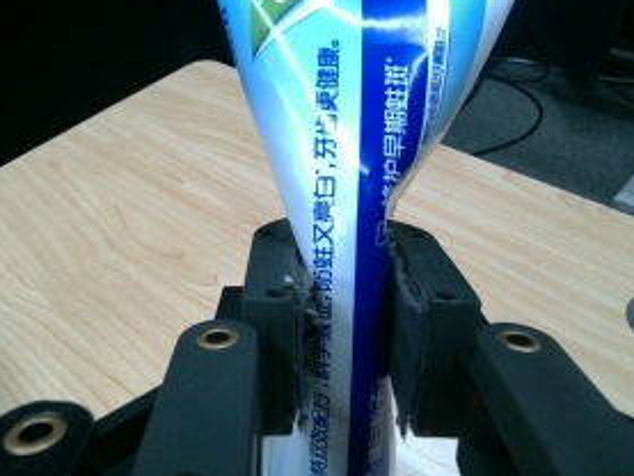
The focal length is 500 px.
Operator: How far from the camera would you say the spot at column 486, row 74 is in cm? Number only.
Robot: 176.9
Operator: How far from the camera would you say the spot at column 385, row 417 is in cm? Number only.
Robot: 9.5
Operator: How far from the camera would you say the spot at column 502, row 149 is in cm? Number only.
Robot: 147.7
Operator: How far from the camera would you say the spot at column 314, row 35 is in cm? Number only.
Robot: 7.7
